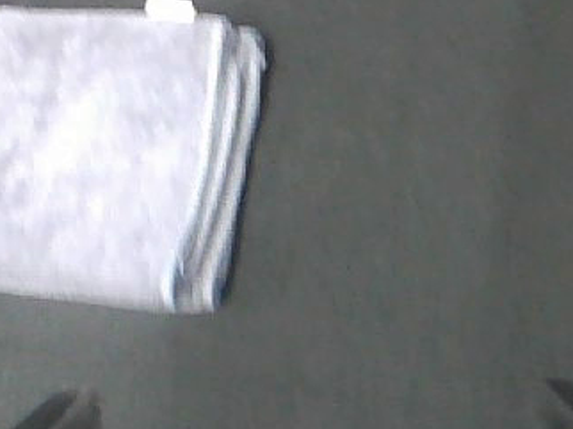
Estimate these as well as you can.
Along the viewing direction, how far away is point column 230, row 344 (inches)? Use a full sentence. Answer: Measured from the camera, point column 230, row 344 is 17 in away.
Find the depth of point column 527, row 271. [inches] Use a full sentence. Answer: The distance between the lens and point column 527, row 271 is 16 in.
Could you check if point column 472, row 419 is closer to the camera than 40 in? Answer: Yep
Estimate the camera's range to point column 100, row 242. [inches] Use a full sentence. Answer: The distance between the lens and point column 100, row 242 is 18 in.
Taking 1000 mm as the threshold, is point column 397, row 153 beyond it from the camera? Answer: Nope
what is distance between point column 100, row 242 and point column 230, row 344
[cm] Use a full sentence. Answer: distance from point column 100, row 242 to point column 230, row 344 is roughly 8 cm
